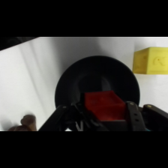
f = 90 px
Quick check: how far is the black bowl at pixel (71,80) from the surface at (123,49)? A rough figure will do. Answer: 0.16 m.
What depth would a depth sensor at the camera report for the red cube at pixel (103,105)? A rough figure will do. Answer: 0.11 m.
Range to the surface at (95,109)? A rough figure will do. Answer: 0.11 m.
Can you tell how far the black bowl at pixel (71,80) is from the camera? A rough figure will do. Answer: 0.22 m.
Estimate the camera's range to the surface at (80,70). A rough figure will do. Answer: 0.22 m.
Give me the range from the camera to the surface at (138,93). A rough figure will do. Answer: 0.19 m.
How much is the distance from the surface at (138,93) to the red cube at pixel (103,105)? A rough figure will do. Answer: 0.12 m.
